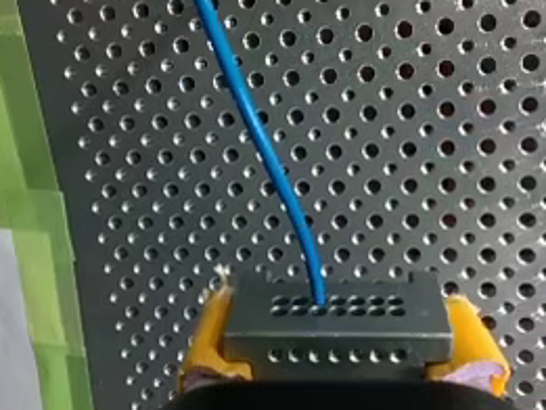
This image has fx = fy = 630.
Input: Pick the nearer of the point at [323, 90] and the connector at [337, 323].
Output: the connector at [337, 323]
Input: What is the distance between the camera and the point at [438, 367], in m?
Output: 0.111 meters
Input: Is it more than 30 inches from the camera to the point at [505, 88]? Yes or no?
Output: no
